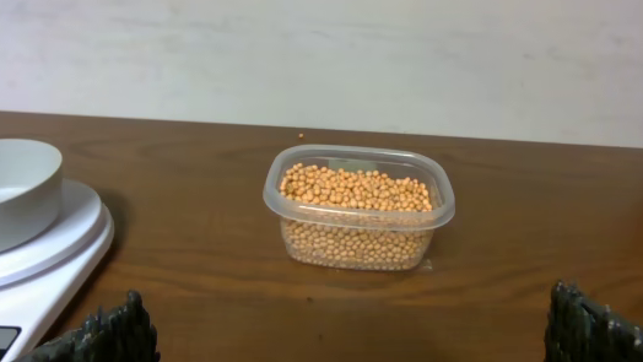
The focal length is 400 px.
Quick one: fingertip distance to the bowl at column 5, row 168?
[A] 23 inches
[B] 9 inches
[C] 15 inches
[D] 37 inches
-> C
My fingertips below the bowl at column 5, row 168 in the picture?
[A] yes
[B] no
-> A
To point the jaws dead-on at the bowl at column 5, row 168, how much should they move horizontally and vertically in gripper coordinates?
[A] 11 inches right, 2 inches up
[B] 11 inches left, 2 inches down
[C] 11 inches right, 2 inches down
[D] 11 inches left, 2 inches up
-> B
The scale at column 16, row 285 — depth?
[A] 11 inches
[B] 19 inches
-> A
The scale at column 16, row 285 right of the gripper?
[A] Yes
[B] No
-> B
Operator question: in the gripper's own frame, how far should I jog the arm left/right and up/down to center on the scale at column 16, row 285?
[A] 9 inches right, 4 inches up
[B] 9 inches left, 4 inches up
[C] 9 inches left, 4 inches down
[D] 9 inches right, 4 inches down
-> C
